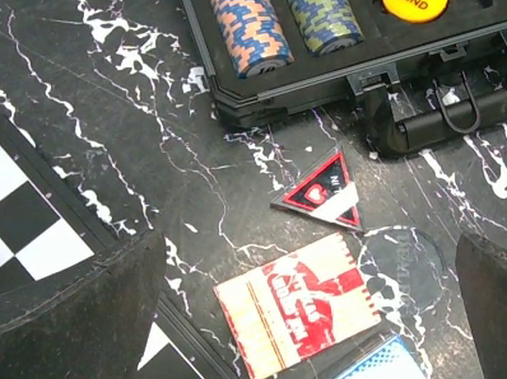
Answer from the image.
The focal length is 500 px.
Q: lateral offset of the case handle from the gripper fingers? Use a full sentence.
A: The lateral move that lines the hand up with the case handle is 5.8 cm right.
Q: how far is the hand from the red triangular card at the finger tips
Use a full sentence.
A: The distance from the fingertips to the red triangular card is 20.9 cm.
Q: if the hand moves 30 cm straight ahead, does it still fall short of the case handle
A: No.
